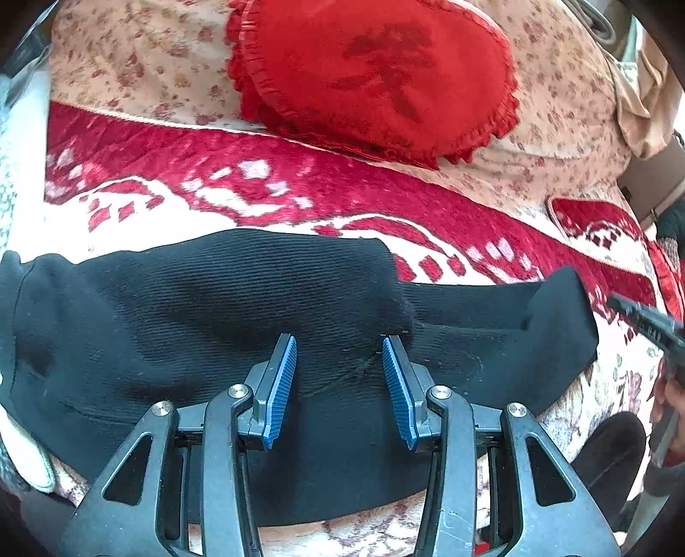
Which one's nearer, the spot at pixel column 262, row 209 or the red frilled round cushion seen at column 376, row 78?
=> the spot at pixel column 262, row 209
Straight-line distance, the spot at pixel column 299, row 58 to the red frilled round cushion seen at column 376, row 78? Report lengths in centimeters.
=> around 8.9 cm
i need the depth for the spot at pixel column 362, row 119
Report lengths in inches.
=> around 10.7 in
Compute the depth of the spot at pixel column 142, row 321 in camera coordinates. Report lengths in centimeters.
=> around 10.2 cm
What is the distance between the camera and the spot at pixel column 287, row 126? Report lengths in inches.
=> around 11.5 in
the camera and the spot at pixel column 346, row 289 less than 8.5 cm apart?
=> no
